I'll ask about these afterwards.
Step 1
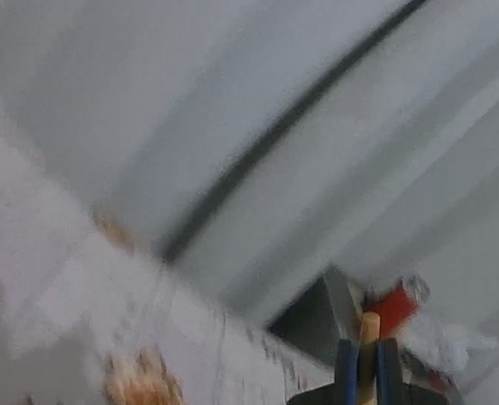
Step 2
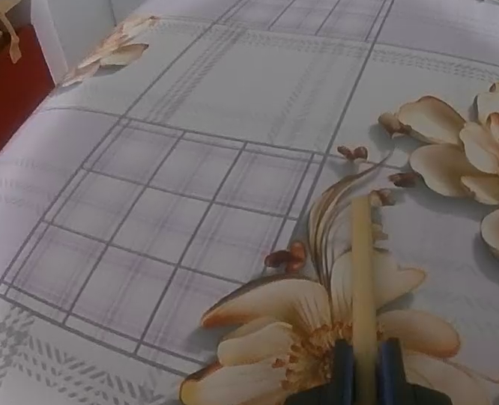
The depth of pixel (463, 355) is 120 millimeters.
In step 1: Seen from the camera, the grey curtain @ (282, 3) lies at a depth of 799 millimeters.
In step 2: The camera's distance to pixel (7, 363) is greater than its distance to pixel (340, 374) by 38 millimeters.
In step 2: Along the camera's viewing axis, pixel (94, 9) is 1119 millimeters out.
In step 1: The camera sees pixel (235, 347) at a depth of 522 millimeters.
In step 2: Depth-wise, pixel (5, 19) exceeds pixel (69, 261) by 715 millimeters.
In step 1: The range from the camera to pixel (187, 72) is 839 millimeters.
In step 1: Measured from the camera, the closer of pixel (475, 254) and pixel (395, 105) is pixel (395, 105).
